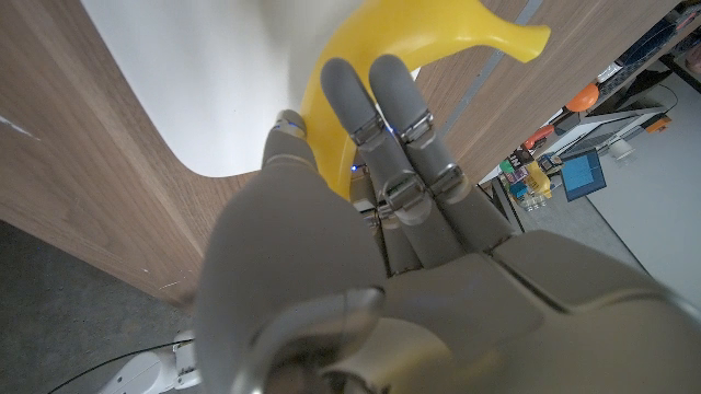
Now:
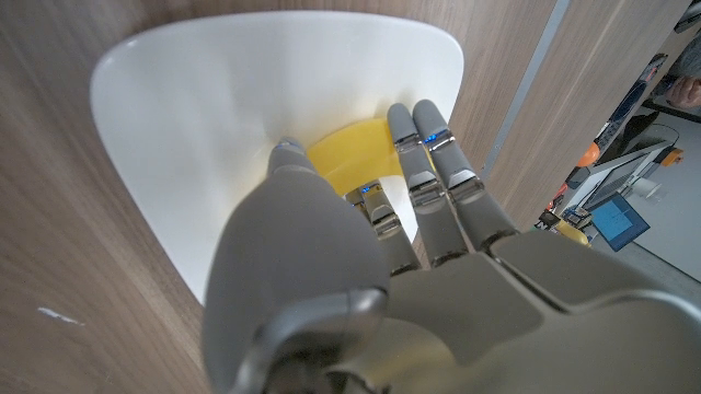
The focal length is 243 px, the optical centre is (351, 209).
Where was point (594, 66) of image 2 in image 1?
out of view
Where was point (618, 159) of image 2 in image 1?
[611, 114]
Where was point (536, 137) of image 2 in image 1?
[539, 55]
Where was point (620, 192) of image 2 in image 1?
[597, 149]
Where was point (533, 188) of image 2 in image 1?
[518, 117]
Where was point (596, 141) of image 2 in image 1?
[599, 86]
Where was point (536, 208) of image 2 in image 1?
[511, 143]
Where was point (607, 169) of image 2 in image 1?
[596, 122]
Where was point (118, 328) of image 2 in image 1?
[80, 155]
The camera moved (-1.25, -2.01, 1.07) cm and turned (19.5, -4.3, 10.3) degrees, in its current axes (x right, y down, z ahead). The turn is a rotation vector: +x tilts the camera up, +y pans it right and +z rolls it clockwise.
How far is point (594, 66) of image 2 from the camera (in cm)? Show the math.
Match in image 1: out of view, so can't triangulate
Estimated depth ≈ 28.1 cm
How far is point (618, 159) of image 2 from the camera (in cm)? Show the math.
Match in image 1: (611, 114)
Lens distortion: small, but non-square pixels can throw off triangulation
Estimated depth ≈ 119.1 cm
